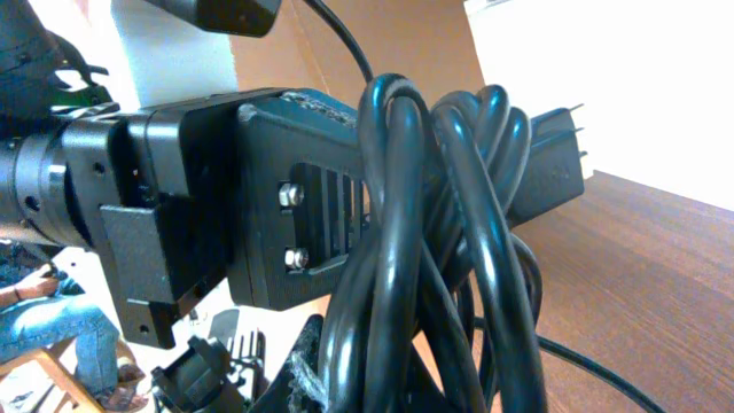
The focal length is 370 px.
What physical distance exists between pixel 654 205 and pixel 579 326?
287 mm

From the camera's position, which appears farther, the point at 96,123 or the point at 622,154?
the point at 622,154

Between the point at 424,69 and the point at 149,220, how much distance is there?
99.0 centimetres

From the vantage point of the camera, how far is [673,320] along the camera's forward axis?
0.427 metres

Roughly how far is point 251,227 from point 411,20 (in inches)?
38.01

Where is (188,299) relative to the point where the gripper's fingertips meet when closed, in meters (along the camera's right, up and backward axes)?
(-0.049, 0.008, -0.009)

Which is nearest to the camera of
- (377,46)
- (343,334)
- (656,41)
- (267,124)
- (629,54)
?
(343,334)

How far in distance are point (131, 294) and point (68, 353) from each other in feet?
6.363

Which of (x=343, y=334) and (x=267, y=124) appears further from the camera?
(x=267, y=124)

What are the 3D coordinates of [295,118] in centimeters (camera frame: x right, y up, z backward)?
(-1.9, 2.4, -10.2)

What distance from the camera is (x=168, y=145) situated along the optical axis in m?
0.082

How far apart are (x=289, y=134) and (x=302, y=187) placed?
0.017 m

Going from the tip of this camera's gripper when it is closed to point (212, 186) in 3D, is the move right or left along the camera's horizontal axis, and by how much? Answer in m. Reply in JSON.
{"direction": "left", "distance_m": 0.039}

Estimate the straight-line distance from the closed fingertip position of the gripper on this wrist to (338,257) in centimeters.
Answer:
3.4

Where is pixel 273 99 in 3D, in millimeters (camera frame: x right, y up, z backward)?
(-27, 31, -110)

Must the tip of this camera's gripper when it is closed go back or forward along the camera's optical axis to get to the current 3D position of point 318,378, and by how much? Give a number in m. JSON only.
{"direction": "back", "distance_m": 0.030}

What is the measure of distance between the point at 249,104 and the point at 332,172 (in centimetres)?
3.0

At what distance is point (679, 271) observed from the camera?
18.87 inches

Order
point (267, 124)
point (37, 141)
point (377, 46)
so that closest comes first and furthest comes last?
1. point (267, 124)
2. point (37, 141)
3. point (377, 46)

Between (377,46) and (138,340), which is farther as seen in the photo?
(377,46)

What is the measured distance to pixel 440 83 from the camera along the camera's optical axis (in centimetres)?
100.3

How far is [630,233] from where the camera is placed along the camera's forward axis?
1.877ft

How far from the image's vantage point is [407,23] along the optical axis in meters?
0.937

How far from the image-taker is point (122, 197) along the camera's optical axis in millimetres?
84

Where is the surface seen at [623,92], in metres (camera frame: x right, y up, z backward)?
(0.436, 0.189, -0.620)

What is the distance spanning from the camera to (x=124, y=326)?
0.099m

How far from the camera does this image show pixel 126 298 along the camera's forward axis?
95 millimetres
